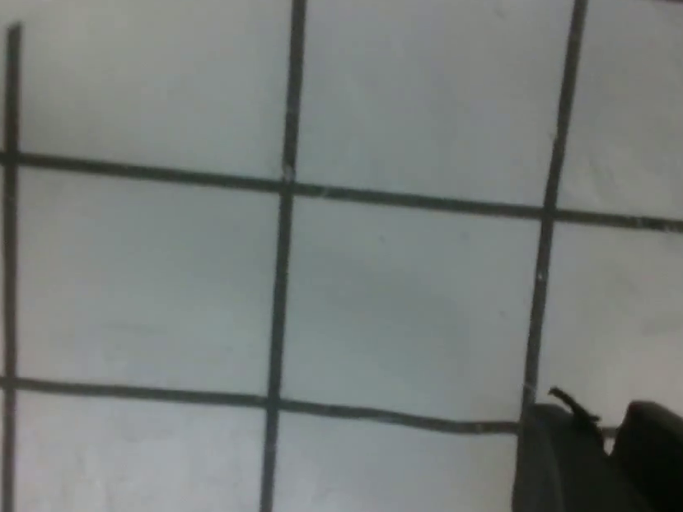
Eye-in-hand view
Query: Tell me how far it is between point (133, 371) and point (298, 376). [inches] Tell me briefly.
Result: As the crow flies, point (133, 371) to point (298, 376) is 1.2 inches.
Query: Tell me how far it is between point (70, 48) and point (219, 188). [inches] Tell me briefly.
Result: As the crow flies, point (70, 48) to point (219, 188) is 1.4 inches.
Query: Tell me how far it is between point (94, 489) and point (39, 8). [inches] Tell me briefly.
Result: As the crow flies, point (94, 489) to point (39, 8) is 3.4 inches.
